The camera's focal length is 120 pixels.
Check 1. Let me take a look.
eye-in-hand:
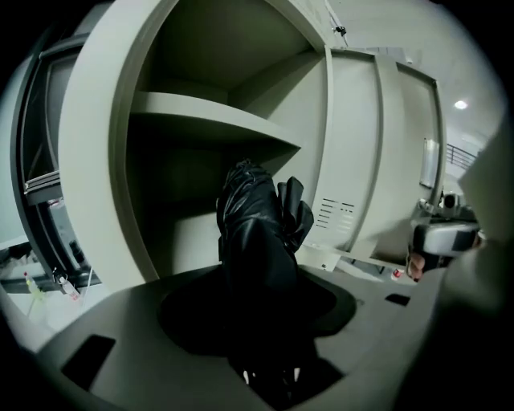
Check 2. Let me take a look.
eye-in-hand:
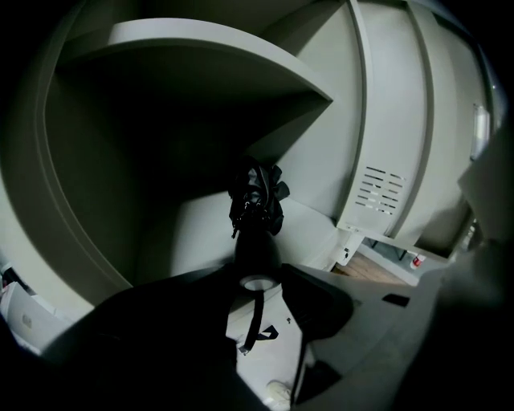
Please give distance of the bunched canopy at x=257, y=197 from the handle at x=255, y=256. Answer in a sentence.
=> The bunched canopy at x=257, y=197 and the handle at x=255, y=256 are 2.3 inches apart.
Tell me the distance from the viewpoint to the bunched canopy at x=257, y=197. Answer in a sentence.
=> The bunched canopy at x=257, y=197 is at a depth of 4.8 inches.
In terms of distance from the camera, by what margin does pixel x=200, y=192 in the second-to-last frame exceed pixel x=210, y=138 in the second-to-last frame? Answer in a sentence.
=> Measured from the camera, pixel x=200, y=192 in the second-to-last frame sits behind pixel x=210, y=138 in the second-to-last frame by 9.0 inches.
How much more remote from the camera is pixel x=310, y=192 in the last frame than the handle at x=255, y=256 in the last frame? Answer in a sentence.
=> Pixel x=310, y=192 in the last frame is farther from the camera than the handle at x=255, y=256 in the last frame by 5.2 inches.
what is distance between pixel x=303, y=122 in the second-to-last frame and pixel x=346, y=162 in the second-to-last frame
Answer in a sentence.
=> In the real scene, pixel x=303, y=122 in the second-to-last frame and pixel x=346, y=162 in the second-to-last frame are separated by 4.6 inches, point to point.
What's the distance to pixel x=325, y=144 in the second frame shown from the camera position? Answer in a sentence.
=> Pixel x=325, y=144 in the second frame shown lies at roughly 6.8 inches from the camera.
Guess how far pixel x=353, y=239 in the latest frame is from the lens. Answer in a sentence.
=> The camera sees pixel x=353, y=239 in the latest frame at a depth of 20.4 inches.
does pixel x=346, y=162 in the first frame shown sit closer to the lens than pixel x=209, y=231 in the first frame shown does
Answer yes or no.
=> yes
